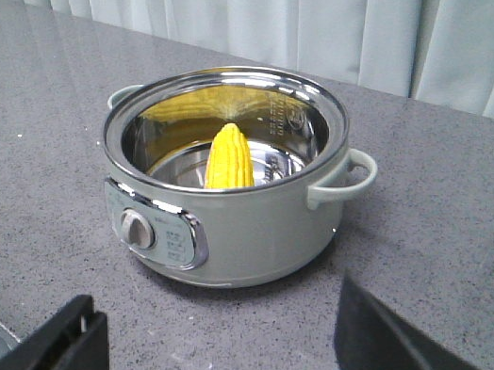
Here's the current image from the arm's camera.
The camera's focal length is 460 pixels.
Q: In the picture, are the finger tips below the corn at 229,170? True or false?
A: True.
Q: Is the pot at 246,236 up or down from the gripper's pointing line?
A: Down.
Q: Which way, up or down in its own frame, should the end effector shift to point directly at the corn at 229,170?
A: Down.
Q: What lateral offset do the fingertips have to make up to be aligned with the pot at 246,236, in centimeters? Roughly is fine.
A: Right: 3cm.
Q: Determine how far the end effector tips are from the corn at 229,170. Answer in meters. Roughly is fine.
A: 0.35m.
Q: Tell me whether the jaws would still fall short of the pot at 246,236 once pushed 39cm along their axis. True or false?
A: False.
